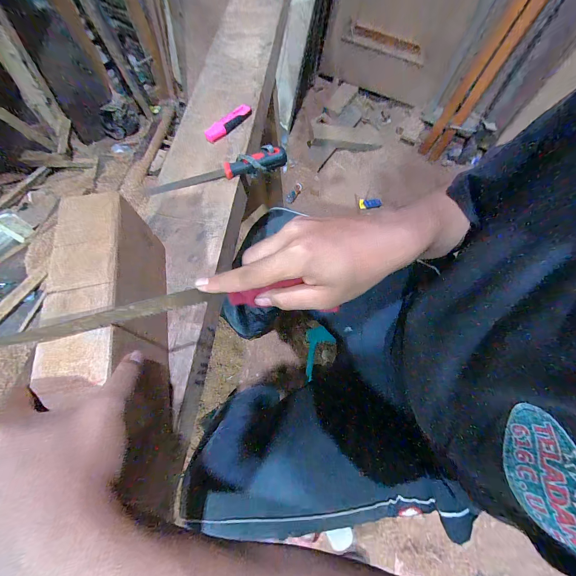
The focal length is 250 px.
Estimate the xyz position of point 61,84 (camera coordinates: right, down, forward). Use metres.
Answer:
(-1.145, -1.025, 1.257)

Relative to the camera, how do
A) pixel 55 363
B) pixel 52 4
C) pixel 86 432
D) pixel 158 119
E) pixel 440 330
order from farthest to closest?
pixel 158 119 > pixel 52 4 > pixel 440 330 > pixel 55 363 > pixel 86 432

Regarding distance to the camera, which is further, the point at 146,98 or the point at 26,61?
the point at 146,98

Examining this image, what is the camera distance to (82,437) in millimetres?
163

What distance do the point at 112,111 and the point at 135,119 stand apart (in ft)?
0.40

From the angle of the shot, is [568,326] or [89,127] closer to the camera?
[568,326]

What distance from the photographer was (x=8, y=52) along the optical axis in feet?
3.12

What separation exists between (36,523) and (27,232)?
1.18 m

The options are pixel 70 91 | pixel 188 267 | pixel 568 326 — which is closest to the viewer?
pixel 568 326

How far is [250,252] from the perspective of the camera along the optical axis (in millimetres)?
216

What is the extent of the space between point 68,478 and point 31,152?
165.9 centimetres

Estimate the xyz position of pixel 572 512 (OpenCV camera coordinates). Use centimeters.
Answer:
(16.0, 12.6, 14.0)

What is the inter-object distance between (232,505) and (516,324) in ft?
1.44

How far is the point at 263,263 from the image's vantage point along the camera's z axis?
19.3cm

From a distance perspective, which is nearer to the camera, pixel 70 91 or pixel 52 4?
pixel 52 4

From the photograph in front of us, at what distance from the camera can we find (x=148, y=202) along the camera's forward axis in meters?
0.42

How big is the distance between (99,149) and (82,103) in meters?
0.34

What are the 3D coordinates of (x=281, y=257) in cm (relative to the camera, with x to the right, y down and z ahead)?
(-0.5, -2.3, 18.4)

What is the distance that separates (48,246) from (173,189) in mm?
737

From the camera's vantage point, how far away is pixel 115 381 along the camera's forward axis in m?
0.20

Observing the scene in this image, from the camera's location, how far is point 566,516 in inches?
5.60

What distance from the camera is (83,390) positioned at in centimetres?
19.5

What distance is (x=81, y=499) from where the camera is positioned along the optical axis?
0.14 metres
